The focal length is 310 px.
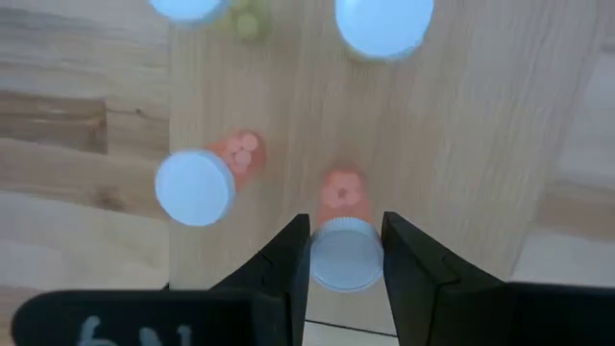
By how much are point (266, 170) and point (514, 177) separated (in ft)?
0.413

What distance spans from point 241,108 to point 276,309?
0.385ft

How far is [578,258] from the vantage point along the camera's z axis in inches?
8.28

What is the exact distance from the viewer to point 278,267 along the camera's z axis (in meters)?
0.068

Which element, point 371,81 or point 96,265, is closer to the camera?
point 371,81

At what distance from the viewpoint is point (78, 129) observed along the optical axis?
0.223m

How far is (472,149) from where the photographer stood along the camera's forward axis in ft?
0.498

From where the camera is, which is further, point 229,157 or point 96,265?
point 96,265

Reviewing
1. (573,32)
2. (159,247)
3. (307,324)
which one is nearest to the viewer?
(573,32)

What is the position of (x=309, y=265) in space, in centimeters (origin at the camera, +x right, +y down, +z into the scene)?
(0.0, 2.8, 9.6)

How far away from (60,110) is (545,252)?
0.355 metres

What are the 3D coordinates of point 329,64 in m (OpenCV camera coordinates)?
(0.009, -0.053, 0.149)

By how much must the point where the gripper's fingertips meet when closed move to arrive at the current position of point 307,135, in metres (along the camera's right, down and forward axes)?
(-0.012, -0.039, 0.050)

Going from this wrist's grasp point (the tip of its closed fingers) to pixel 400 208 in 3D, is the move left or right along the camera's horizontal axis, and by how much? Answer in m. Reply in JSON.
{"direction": "right", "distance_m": 0.037}

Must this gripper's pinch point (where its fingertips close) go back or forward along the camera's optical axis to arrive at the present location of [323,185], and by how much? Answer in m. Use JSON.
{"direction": "forward", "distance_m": 0.056}

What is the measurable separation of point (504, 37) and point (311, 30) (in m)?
0.086

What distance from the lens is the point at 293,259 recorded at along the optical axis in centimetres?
7.5

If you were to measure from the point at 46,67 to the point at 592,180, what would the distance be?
37.0 centimetres

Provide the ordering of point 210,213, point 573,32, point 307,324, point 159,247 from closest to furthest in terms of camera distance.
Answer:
point 210,213 → point 573,32 → point 307,324 → point 159,247

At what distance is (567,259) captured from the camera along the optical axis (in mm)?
212

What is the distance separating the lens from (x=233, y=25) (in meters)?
0.145

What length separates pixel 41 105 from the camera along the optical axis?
22.1 centimetres

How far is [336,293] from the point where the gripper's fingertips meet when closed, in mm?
93

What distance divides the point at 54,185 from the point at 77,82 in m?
0.084

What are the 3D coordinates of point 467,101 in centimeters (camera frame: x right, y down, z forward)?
(7.4, -3.5, 14.6)

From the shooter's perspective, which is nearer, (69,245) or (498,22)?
(498,22)

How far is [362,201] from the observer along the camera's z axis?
0.159 m
